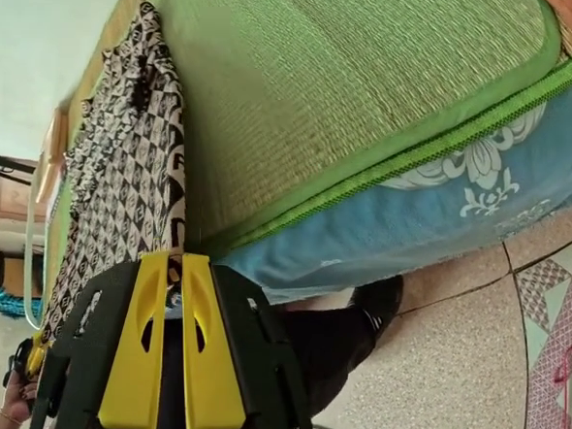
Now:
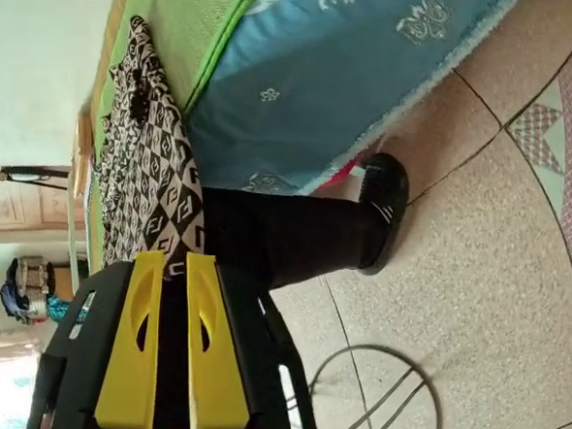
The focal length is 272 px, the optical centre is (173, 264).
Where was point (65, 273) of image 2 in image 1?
[16, 264]
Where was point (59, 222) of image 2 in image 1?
[17, 213]
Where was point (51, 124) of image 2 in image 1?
[24, 115]
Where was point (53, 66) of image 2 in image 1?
[38, 52]
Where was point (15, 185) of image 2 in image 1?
out of view
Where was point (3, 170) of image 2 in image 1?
out of view
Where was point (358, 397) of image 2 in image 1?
out of view
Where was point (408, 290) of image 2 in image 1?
[373, 392]
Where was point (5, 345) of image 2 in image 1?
out of view
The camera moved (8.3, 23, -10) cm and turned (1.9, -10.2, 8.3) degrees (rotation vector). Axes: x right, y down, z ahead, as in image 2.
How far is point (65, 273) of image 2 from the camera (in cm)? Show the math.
Match in image 1: (16, 264)
Lens distortion: too large to triangulate
Depth ≈ 332.9 cm
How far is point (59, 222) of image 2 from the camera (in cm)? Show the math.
Match in image 1: (17, 213)
Lens distortion: too large to triangulate
Depth ≈ 285.5 cm
